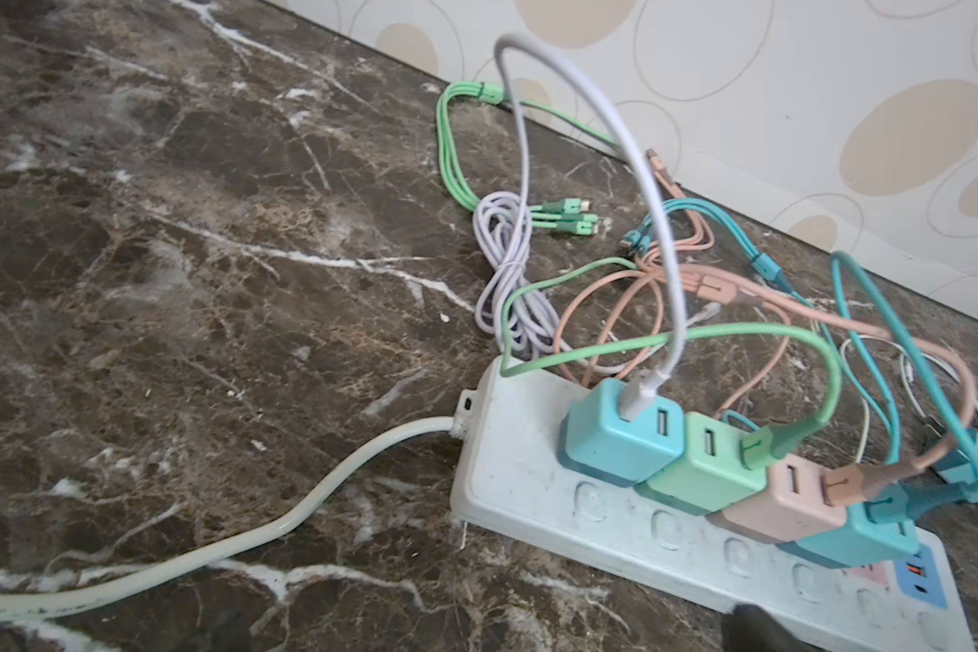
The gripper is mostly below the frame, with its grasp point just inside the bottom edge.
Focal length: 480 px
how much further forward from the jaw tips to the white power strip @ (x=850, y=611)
About 10.3 cm
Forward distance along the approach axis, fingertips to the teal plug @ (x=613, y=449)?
About 10.6 cm
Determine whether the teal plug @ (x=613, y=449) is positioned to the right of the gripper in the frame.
Yes
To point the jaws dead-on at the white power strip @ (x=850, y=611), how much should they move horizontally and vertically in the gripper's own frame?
Right by 19.0 cm; down by 12.9 cm
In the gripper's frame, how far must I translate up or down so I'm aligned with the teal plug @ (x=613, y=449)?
Down by 3.4 cm
